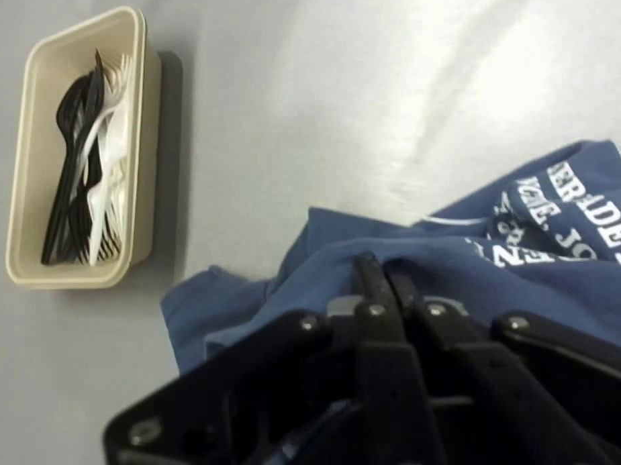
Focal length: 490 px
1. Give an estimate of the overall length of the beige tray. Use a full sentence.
The estimate for the length of the beige tray is 22.1 centimetres.
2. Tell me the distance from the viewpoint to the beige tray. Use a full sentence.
The beige tray lies at roughly 45.5 centimetres from the camera.
